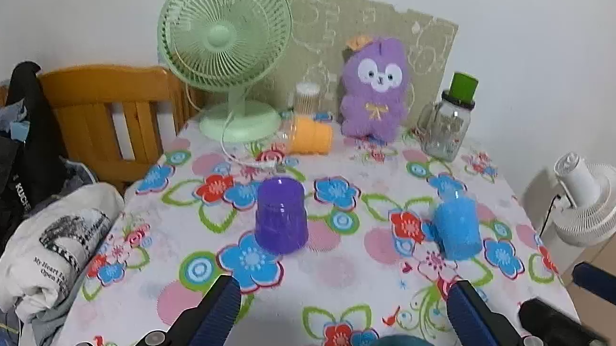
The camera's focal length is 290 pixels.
Input: From the camera's view, the green fan is on which side of the purple plush: left or right?
Output: left
Input: Would a negative result for the width of the purple cup minus the width of the purple plush indicate a calculation mistake?
Output: no
Input: Scanning the photo bottom row first and moving up, which gets encountered earlier, the green fan or the purple cup?
Output: the purple cup
Input: If both were identical tools, which would look smaller to this wrist camera, the green lid or the green fan?
Output: the green lid
Input: Is it a mistake to try to cover the purple cup with a cloth cut exactly to the outline of the purple plush?
Output: no
Input: Suppose the image were accidentally flipped left-to-right. On which side of centre would the green lid then be, left or right?
Output: left
